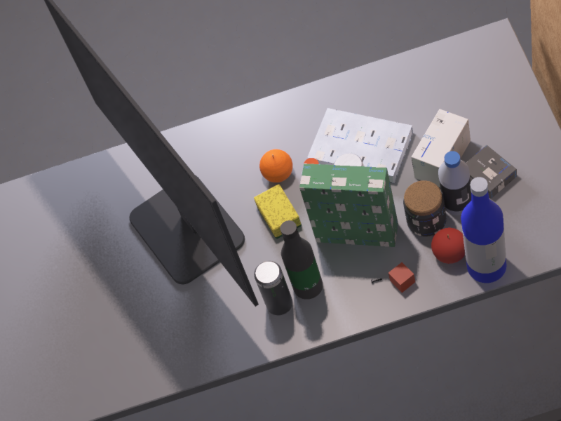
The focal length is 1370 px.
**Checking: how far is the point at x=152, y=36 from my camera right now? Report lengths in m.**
4.00 meters.

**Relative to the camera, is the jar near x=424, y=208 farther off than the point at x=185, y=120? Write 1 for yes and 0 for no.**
0

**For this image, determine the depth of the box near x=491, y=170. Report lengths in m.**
2.73 meters.

